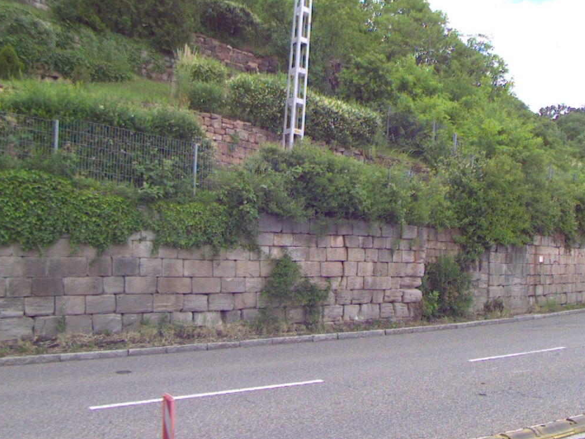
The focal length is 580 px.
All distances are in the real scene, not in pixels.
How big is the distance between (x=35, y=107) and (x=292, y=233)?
5.20m

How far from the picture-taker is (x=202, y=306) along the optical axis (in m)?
10.7

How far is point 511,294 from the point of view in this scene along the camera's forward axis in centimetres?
1685

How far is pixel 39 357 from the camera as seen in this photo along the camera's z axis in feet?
28.2

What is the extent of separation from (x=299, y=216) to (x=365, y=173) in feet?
8.35

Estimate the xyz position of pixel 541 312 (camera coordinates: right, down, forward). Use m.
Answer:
(7.28, 2.63, 16.86)

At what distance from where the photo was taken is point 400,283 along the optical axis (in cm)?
1383

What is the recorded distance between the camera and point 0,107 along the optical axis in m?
9.66

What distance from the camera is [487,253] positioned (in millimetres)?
16096

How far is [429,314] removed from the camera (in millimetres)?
14122

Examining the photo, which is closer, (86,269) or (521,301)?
(86,269)

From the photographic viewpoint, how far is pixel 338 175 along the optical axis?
12.4m

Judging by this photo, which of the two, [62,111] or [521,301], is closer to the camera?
[62,111]

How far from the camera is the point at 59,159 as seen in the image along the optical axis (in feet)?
31.5

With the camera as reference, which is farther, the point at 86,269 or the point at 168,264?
the point at 168,264

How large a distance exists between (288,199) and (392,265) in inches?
131

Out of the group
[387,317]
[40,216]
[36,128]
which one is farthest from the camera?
[387,317]

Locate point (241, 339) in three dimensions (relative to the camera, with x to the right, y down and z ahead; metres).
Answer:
(-0.93, 2.12, 10.53)

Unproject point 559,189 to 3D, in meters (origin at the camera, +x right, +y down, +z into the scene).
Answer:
(9.17, -0.98, 20.10)

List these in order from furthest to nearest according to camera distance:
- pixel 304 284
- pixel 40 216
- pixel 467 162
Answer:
pixel 467 162 → pixel 304 284 → pixel 40 216

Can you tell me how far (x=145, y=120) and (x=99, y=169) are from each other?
1.23 meters

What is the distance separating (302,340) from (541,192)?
36.0 ft

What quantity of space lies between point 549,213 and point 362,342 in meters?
10.7
